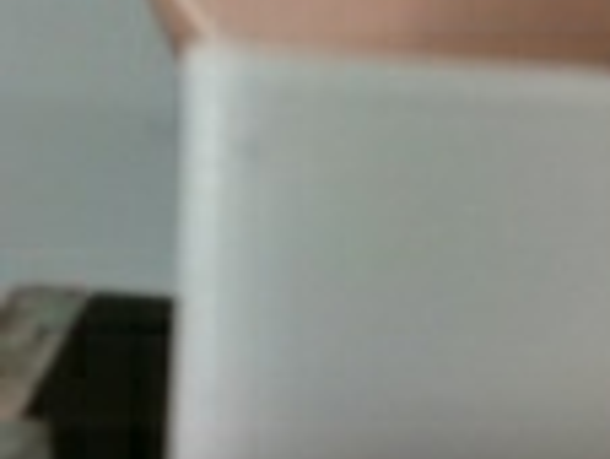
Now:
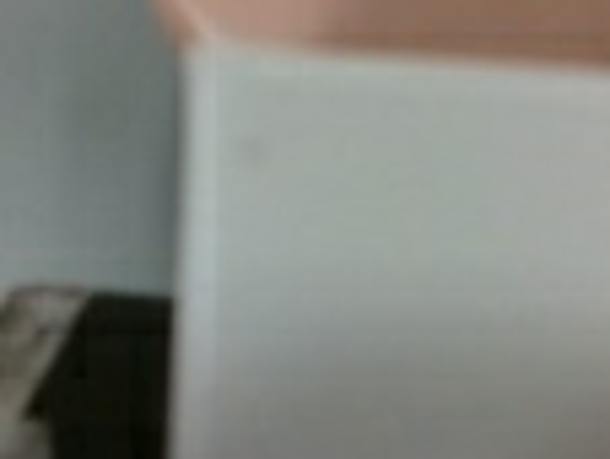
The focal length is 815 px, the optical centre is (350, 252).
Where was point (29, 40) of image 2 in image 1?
out of view
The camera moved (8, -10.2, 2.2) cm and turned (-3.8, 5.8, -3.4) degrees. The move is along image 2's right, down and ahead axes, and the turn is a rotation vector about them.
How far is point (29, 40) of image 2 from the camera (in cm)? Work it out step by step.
Same point in image 1: out of view, so can't triangulate
Depth by eye ≈ 22.3 cm
